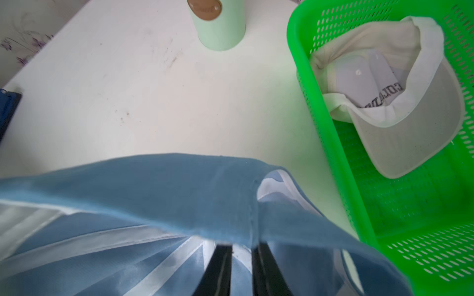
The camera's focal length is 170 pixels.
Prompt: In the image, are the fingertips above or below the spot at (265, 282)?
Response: Above.

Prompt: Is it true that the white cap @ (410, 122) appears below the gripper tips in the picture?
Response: No.

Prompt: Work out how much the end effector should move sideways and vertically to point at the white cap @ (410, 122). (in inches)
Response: 10.4 inches to the right, 0.2 inches up.

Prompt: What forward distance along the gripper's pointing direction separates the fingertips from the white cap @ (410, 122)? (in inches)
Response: 7.3 inches.

